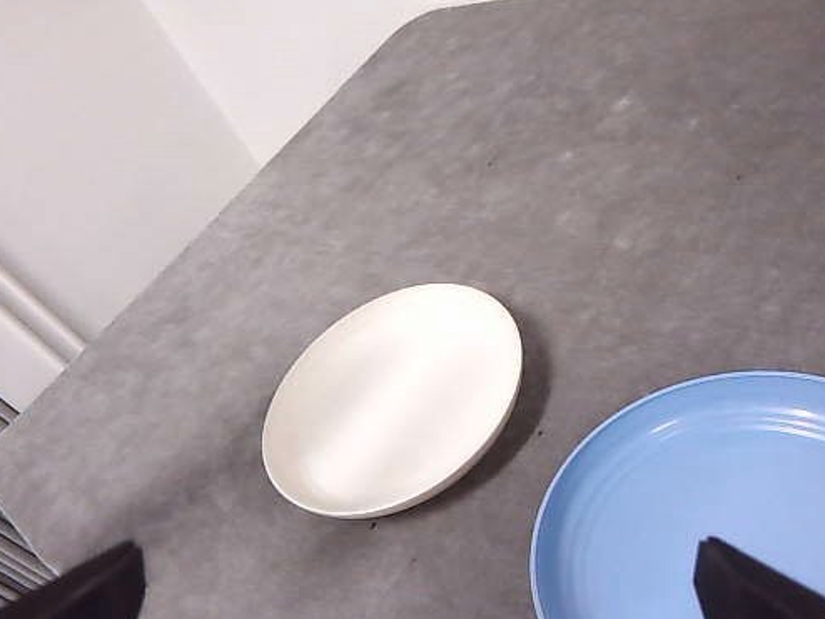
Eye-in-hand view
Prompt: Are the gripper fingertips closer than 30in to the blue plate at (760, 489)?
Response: yes

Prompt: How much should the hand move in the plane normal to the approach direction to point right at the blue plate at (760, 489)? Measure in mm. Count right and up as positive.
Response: [170, -114]

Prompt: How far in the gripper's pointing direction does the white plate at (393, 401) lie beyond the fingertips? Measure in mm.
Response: 395

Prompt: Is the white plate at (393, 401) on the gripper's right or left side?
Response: left

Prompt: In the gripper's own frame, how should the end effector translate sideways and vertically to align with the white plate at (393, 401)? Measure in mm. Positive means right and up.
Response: [-19, -136]

